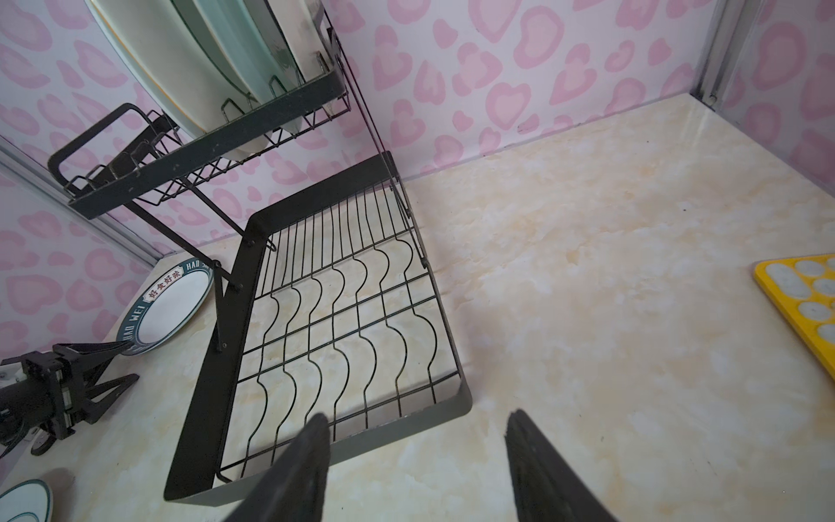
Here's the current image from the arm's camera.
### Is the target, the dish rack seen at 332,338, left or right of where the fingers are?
Left

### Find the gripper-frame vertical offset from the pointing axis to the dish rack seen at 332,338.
Down 15.8 cm

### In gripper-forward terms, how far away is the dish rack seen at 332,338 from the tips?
23.0 cm

